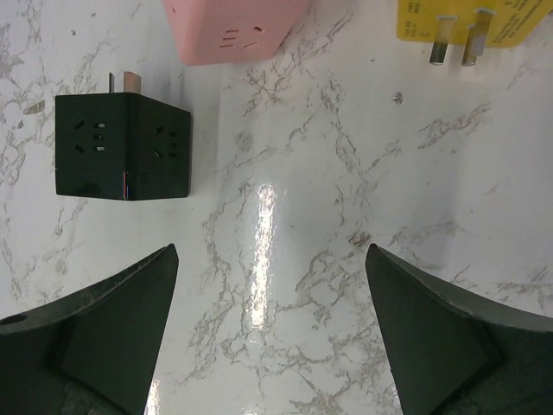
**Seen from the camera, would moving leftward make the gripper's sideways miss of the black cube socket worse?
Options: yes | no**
no

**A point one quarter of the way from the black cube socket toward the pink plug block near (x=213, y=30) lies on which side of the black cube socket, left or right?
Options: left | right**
right

